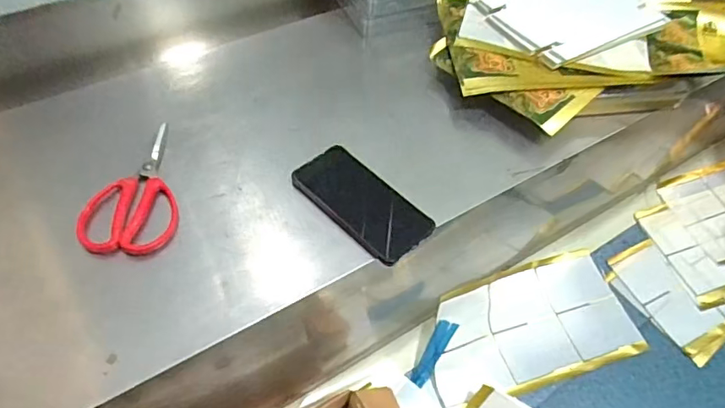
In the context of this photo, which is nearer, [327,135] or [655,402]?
[327,135]

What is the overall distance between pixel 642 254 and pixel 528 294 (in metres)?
0.269

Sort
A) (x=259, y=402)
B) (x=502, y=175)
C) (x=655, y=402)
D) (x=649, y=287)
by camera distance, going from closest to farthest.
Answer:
(x=502, y=175) < (x=259, y=402) < (x=655, y=402) < (x=649, y=287)

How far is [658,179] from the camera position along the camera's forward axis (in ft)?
3.645

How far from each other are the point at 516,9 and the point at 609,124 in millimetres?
214

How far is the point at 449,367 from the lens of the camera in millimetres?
851

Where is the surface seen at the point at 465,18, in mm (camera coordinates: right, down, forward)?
(147, -266, 753)

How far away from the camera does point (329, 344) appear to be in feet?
2.729

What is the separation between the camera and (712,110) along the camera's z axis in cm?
118.6

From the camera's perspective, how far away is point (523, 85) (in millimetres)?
676

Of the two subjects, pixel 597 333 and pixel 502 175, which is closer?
pixel 502 175

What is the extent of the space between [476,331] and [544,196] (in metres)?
0.347

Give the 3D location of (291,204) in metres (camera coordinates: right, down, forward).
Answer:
(-0.080, 0.000, 0.585)

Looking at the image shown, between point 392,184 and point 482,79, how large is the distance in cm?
19.0

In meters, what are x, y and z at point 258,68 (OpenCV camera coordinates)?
(-0.142, -0.184, 0.716)

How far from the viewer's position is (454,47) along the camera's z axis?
718 mm

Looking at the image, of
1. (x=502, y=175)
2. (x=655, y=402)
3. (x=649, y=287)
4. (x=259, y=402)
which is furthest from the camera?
(x=649, y=287)

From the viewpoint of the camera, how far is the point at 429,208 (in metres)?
0.587

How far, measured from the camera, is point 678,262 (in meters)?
1.018

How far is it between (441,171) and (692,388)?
0.606m

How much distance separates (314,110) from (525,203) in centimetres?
55.9

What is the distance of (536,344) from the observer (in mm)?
898

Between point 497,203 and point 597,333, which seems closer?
point 597,333
